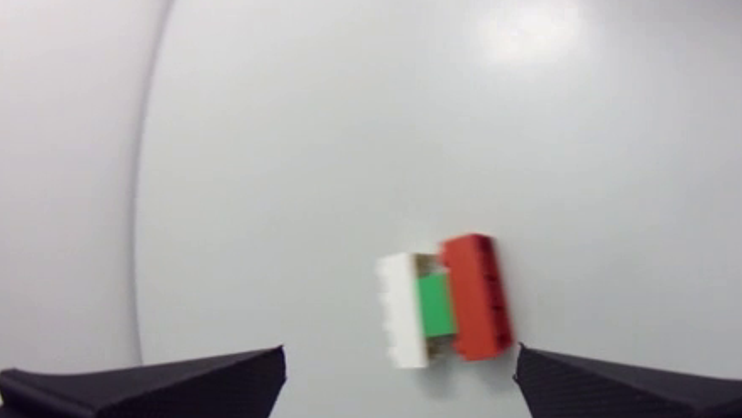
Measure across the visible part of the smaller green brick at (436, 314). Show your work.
Actual size ≈ 3.3 cm
Edges: (430, 274), (440, 336)
Size in pixels = sqrt((440 - 430)^2 + (336 - 274)^2) = 63 px
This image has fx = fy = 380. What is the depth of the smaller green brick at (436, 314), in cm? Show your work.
Distance from the camera = focal length * actual size / size in pixels = 380 * 3.3 / 63 = 19.9 cm
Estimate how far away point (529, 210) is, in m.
0.203
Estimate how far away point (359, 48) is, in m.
0.276
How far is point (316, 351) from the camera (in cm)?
28.5
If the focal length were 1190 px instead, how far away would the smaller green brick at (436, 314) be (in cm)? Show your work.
Distance from the camera = focal length * actual size / size in pixels = 1190 * 3.3 / 63 = 62.3 cm
